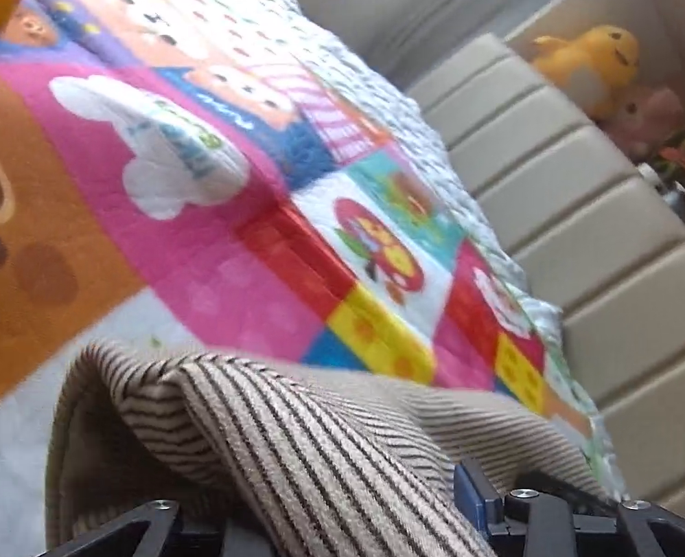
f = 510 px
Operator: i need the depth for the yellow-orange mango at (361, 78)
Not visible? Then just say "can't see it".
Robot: can't see it
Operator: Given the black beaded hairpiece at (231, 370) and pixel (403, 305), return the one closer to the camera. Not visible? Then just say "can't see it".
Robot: can't see it
Operator: how far away is the colourful patchwork quilt at (54, 183) from the camera in this shot
Not visible? Then just say "can't see it".
Robot: 0.247m
Operator: distance from the padded beige headboard at (603, 252) to pixel (513, 56)? Not visible? Then just say "can't see it".
Robot: 0.679m
